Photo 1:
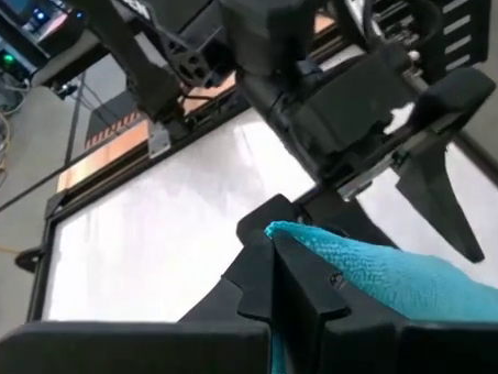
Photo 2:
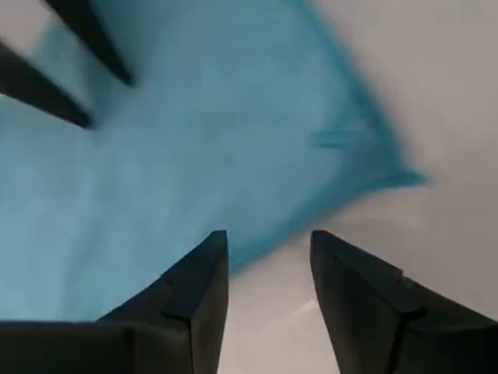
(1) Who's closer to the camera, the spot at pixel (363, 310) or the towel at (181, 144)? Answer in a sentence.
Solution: In the depth comparison of the spot at pixel (363, 310) and the towel at (181, 144), the closer one is the spot at pixel (363, 310).
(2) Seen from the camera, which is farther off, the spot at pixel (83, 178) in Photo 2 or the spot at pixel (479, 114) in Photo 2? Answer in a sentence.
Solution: In terms of distance to the camera, between the spot at pixel (83, 178) in Photo 2 and the spot at pixel (479, 114) in Photo 2 the larger belongs to the spot at pixel (83, 178) in Photo 2.
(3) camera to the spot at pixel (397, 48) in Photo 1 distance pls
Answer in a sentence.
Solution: The spot at pixel (397, 48) in Photo 1 is at a depth of 20.1 cm.
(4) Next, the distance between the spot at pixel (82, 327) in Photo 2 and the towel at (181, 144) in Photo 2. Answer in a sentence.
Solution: The distance from the spot at pixel (82, 327) in Photo 2 to the towel at (181, 144) in Photo 2 is 15.3 cm.
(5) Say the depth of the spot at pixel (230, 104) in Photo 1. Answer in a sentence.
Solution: The range from the camera to the spot at pixel (230, 104) in Photo 1 is 68.8 cm.
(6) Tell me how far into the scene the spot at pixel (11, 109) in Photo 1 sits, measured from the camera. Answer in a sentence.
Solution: The spot at pixel (11, 109) in Photo 1 sits 397.1 cm from the camera.
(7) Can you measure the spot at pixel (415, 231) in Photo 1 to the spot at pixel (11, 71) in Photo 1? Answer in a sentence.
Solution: The distance separating the spot at pixel (415, 231) in Photo 1 and the spot at pixel (11, 71) in Photo 1 is roughly 471.7 cm.
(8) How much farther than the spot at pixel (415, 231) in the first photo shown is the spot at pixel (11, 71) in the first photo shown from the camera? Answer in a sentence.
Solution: The depth of the spot at pixel (11, 71) in the first photo shown minus the depth of the spot at pixel (415, 231) in the first photo shown comes out to 348.9 cm.
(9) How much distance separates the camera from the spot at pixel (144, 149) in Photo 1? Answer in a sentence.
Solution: The spot at pixel (144, 149) in Photo 1 appears at a camera distance of 74.4 cm.
